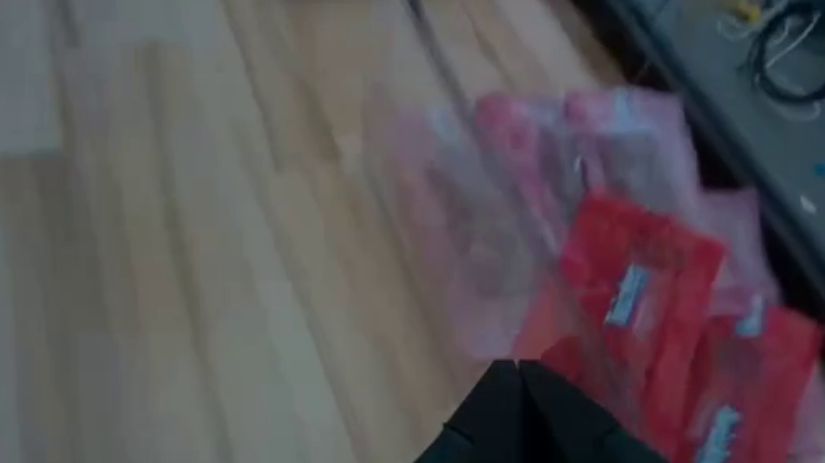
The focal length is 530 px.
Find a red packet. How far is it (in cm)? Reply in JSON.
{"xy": [762, 345], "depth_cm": 17.9}
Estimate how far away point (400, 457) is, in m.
0.169
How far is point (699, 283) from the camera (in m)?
0.181
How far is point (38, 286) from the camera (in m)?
0.170
